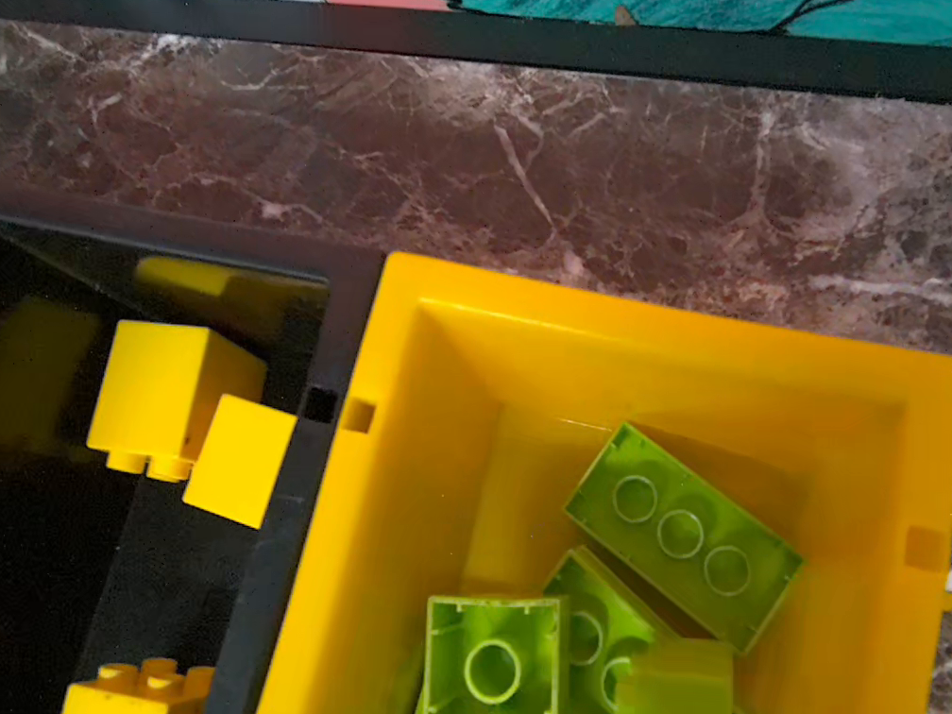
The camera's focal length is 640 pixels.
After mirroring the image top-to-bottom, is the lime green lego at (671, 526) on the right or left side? right
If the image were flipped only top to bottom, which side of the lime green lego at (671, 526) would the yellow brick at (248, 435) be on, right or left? left
